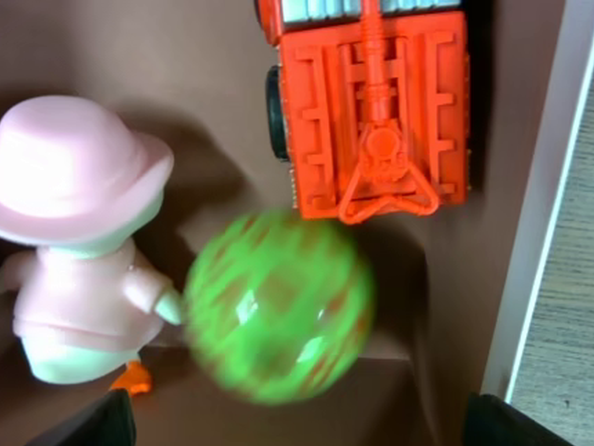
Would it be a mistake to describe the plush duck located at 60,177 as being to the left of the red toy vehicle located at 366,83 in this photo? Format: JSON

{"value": "no"}

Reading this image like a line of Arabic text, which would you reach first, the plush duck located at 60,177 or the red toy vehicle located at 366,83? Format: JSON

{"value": "the red toy vehicle"}

